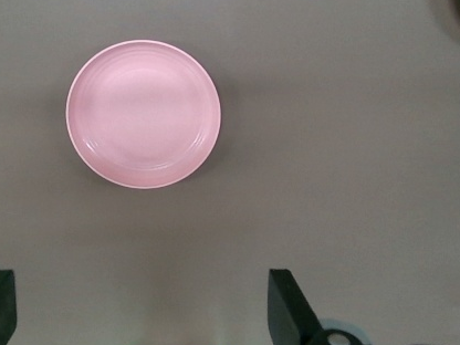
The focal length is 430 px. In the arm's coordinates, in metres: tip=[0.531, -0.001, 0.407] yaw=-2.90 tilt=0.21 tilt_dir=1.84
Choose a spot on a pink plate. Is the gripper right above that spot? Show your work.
Pink plate: pixel (143, 111)
Spot straight below the gripper: (159, 71)
Gap right in the picture ≈ -0.022 m
Gap up in the picture ≈ -0.053 m
Picture right, in the arm's axes = (cos(yaw), sin(yaw)) = (cos(-2.90), sin(-2.90)) = (-0.971, -0.239)
Picture up, in the arm's axes = (-sin(yaw), cos(yaw)) = (0.239, -0.971)
Move = gap right * picture right + gap up * picture up = -0.022 * (-0.971, -0.239) + (-0.053) * (0.239, -0.971) = (0.009, 0.057) m
Target = tip + move = (0.531, -0.001) + (0.009, 0.057) = (0.540, 0.056) m
Length of the move = sqrt(0.009^2 + 0.057^2) = 0.058 m
Lined up (within 0.02 m)? 0.058 >= 0.02, so no
